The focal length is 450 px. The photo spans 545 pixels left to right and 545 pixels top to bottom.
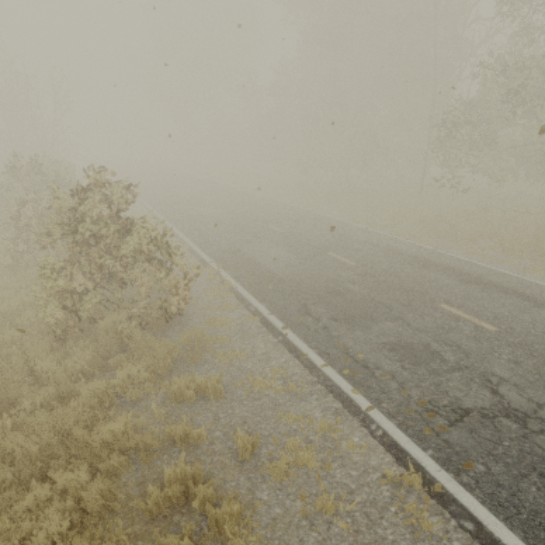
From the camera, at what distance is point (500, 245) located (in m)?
16.0

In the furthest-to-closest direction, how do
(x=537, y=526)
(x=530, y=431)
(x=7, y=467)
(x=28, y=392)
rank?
(x=28, y=392) > (x=530, y=431) > (x=7, y=467) > (x=537, y=526)

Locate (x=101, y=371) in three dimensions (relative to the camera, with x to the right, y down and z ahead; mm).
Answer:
(-3198, 1861, 7991)

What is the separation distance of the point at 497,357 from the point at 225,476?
5234 mm

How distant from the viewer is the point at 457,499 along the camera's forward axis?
494 centimetres

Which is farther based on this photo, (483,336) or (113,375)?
(483,336)

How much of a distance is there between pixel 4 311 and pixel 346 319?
8.09 meters

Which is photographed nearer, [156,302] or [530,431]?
[530,431]

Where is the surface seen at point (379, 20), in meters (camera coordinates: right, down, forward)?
(5.87, -13.98, 27.69)

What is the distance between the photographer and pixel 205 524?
464 centimetres

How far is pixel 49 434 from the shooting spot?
5622 mm

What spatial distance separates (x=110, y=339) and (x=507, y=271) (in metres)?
10.8

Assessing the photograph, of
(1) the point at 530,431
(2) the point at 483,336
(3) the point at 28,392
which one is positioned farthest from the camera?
(2) the point at 483,336

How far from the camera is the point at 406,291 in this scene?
1115cm

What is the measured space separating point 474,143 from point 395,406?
625 inches

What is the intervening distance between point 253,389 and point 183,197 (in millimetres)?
21919

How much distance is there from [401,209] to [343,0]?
13942 millimetres

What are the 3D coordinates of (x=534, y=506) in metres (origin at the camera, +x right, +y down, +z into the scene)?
(2.79, 2.53, 4.82)

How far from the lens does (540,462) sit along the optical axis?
215 inches

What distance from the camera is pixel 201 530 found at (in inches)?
180

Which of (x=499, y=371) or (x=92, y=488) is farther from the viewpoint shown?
(x=499, y=371)

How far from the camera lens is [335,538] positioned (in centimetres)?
453
